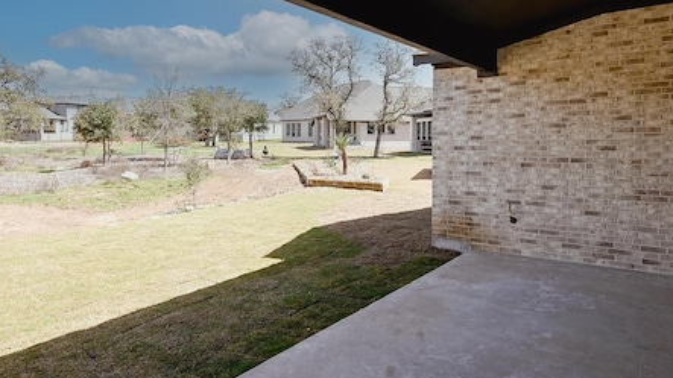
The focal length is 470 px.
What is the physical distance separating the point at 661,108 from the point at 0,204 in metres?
14.6

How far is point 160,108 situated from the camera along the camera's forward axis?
22.6 meters

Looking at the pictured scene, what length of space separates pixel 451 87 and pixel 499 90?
64 centimetres

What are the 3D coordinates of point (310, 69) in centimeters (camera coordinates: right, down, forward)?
(-164, -747, 2923)

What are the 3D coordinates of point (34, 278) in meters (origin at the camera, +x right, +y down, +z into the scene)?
(-3.70, 1.10, 5.59)

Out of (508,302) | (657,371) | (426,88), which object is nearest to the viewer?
(657,371)

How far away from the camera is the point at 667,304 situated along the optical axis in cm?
412

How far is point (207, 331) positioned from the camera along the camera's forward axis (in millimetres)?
3800

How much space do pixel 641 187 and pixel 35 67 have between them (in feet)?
93.1

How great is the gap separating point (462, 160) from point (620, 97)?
193 centimetres

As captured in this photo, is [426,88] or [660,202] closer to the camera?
[660,202]

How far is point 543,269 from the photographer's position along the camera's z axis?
17.4 ft

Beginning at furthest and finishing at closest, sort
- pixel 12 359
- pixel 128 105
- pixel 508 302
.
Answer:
pixel 128 105
pixel 508 302
pixel 12 359

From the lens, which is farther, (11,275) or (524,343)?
(11,275)

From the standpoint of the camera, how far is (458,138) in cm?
643

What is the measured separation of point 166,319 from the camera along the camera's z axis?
4.14 metres

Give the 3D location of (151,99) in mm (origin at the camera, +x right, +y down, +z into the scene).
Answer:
(-9198, -4428, 23011)

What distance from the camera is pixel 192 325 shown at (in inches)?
156

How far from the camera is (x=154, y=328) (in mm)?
3921

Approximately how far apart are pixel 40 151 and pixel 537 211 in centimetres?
3186

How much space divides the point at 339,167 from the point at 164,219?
9.12m

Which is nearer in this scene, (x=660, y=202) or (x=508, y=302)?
(x=508, y=302)

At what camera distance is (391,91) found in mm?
32567
